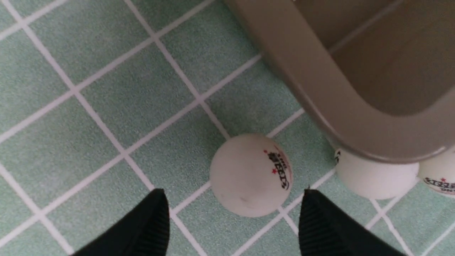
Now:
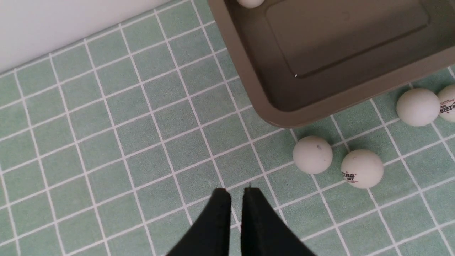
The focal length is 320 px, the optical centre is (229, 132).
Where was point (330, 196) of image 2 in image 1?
[395, 214]
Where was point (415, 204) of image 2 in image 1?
out of view
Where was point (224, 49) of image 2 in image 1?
out of view
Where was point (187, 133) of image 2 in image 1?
[96, 175]
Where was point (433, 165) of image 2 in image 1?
out of view
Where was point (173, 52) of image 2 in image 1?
out of view
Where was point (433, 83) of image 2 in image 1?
out of view
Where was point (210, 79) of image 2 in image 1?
[116, 35]
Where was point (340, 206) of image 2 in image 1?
[412, 225]
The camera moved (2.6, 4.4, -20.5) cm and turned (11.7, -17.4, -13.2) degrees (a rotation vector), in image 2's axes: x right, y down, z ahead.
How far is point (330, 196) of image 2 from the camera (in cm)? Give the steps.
In image 1: (395, 214)
Lens distortion: small
Corrected for the turn = (395, 214) rotated by (-11.7, 17.4, 13.2) degrees = (532, 386)
Parallax in x = 532 - 330 = 202 px
Pixels from centre = 532 - 229 = 303 px
Depth = (focal length * move right - pixels from centre * move ahead) / parallax = (320 * 2.6 - 303 * (-20.5)) / 202 = (832 - (-6211.5)) / 202 = 7043.5 / 202 = 34.9 cm
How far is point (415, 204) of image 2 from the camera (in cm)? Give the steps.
In image 1: out of view, so can't triangulate
Estimated depth ≈ 34.2 cm
